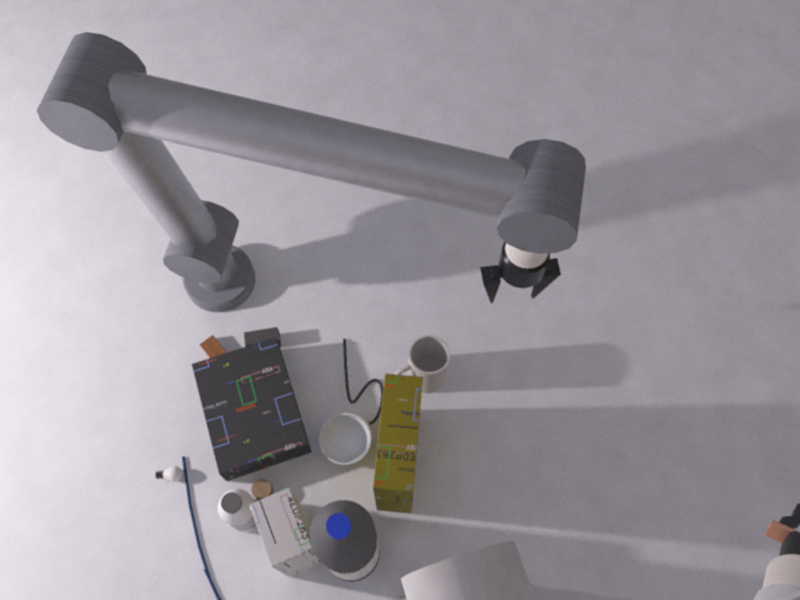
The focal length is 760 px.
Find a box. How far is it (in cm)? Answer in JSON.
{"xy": [397, 443], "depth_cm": 108.7}
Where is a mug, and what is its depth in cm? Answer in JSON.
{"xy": [428, 360], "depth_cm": 134.5}
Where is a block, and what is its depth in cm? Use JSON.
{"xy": [212, 347], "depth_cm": 134.1}
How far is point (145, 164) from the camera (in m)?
1.027
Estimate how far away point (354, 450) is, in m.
1.279
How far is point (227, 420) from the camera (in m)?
1.243
